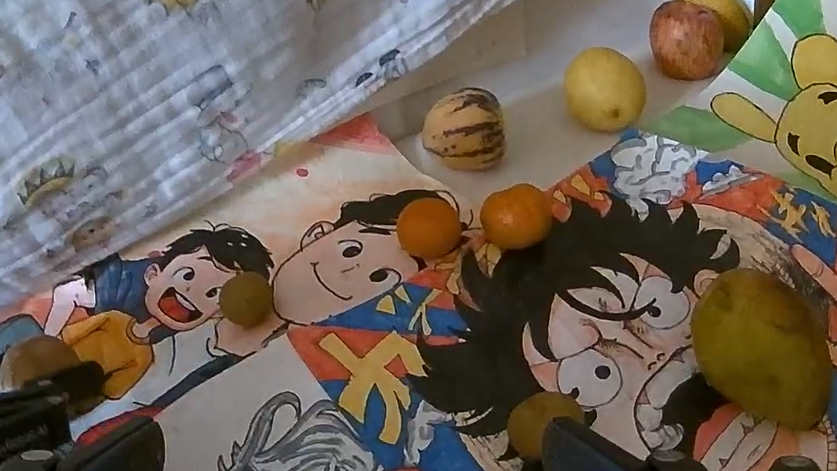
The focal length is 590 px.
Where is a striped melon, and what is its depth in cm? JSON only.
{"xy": [461, 134], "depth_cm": 33.6}
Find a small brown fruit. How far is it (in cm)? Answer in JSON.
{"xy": [688, 34], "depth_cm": 36.5}
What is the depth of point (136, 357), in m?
0.31
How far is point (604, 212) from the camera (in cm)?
30.9
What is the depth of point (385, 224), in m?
0.34
